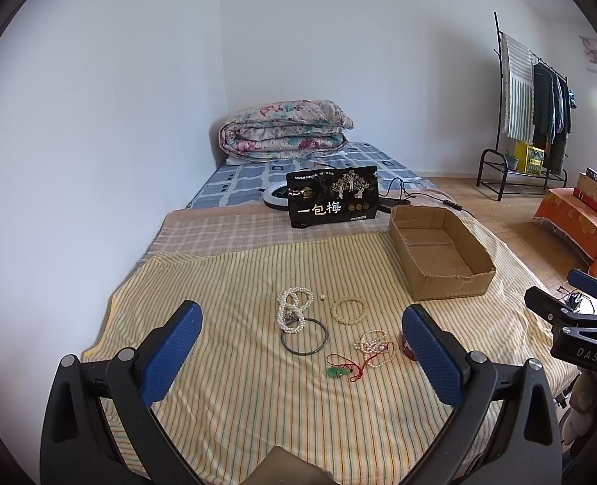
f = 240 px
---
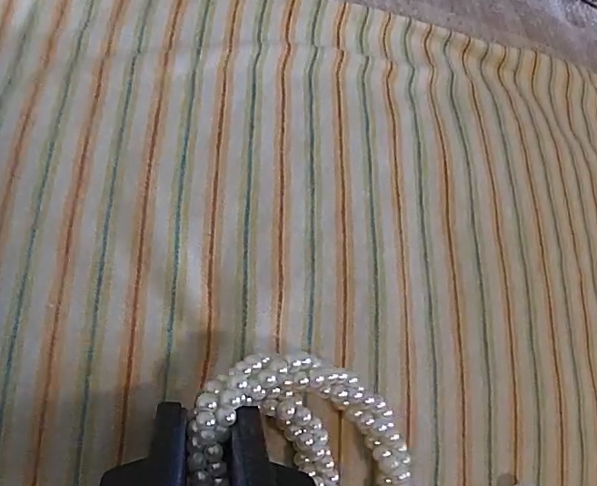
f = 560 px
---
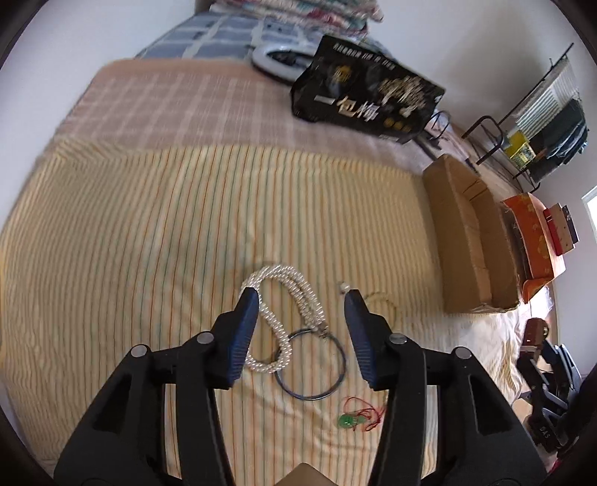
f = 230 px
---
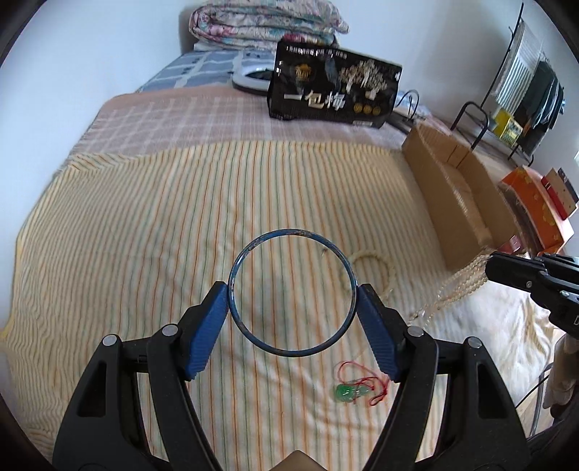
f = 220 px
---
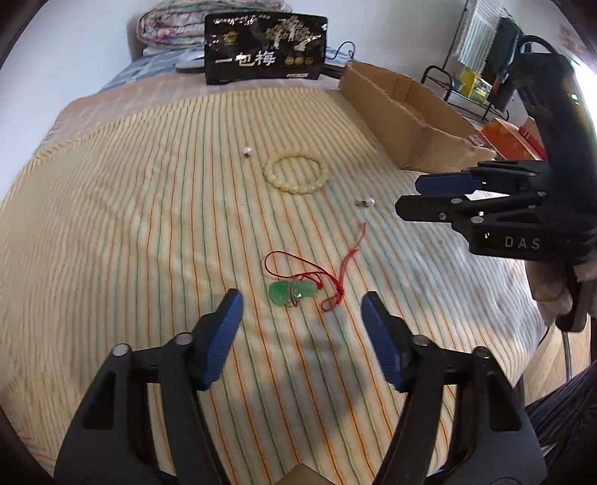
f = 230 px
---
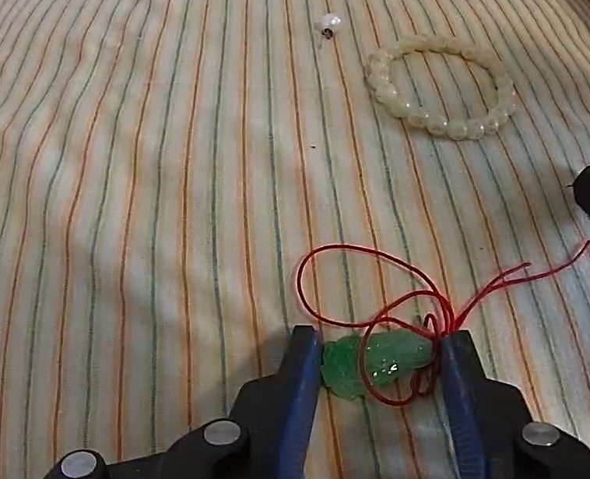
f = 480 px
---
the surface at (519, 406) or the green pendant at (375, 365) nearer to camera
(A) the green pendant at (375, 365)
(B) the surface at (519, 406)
(B) the surface at (519, 406)

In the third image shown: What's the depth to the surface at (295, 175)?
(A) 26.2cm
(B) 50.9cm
(A) 26.2cm

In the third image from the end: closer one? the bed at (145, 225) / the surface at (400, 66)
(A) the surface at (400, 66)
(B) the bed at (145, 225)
(B) the bed at (145, 225)

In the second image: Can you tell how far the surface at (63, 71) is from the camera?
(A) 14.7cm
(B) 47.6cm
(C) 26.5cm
(A) 14.7cm

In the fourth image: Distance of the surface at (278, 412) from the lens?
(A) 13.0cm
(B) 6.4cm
(A) 13.0cm

